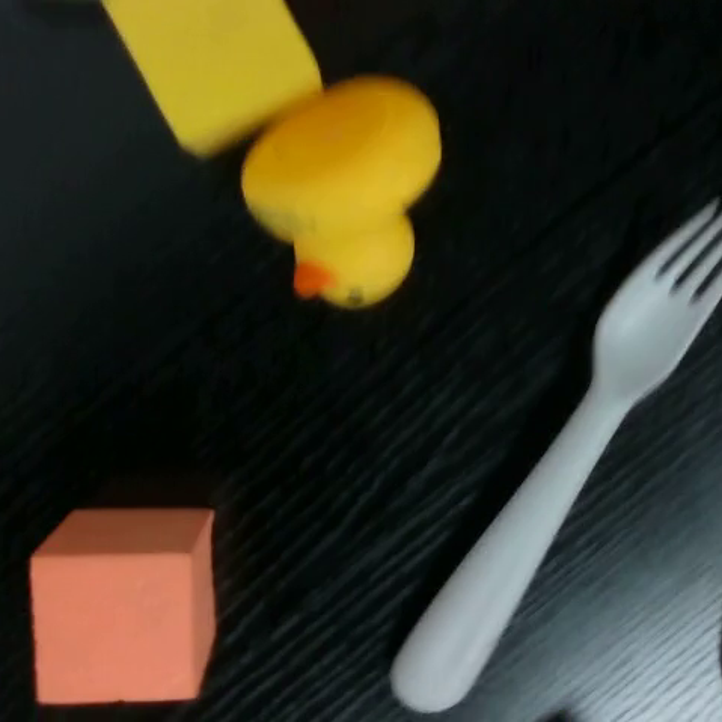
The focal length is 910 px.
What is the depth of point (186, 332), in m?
0.244
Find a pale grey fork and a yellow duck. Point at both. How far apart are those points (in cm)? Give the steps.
Pale grey fork: at (653, 318), depth ~ 25.3 cm
Yellow duck: at (335, 172), depth ~ 20.4 cm
Offset in the image plane ~ 8.8 cm
Depth offset = 25.3 - 20.4 = 4.9 cm
Total distance = sqrt(offset in the image plane**2 + depth offset**2) = sqrt(8.8**2 + 4.9**2) = 10.1 cm
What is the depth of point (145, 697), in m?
0.211
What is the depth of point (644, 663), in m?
0.269
